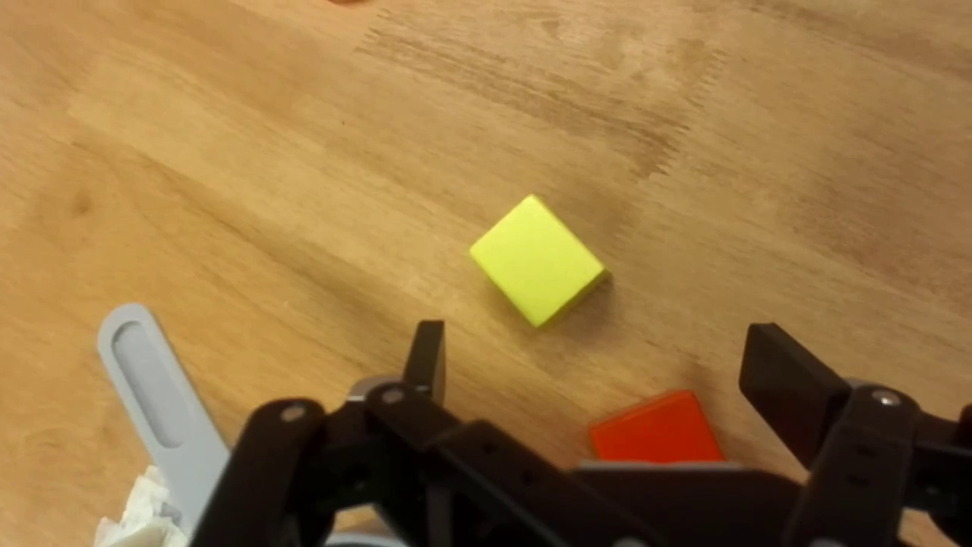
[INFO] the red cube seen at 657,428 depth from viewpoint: 7 inches
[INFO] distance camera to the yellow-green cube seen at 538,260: 7 inches
